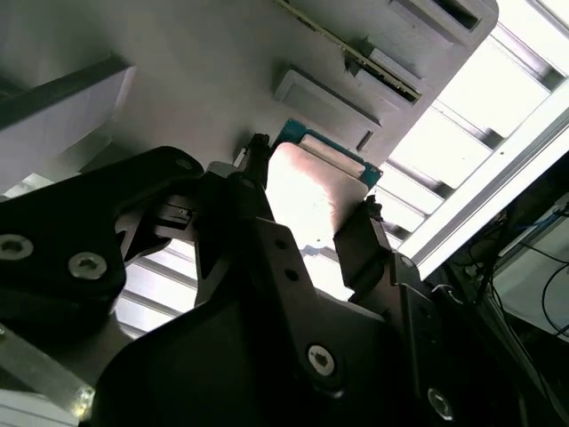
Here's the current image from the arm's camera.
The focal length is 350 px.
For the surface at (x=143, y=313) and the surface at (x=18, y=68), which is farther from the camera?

the surface at (x=143, y=313)

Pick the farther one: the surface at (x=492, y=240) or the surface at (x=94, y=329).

the surface at (x=492, y=240)

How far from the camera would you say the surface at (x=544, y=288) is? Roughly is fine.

roughly 121 centimeters

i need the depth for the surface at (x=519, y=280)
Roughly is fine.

roughly 119 centimeters

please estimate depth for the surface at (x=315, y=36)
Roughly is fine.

roughly 17 centimeters

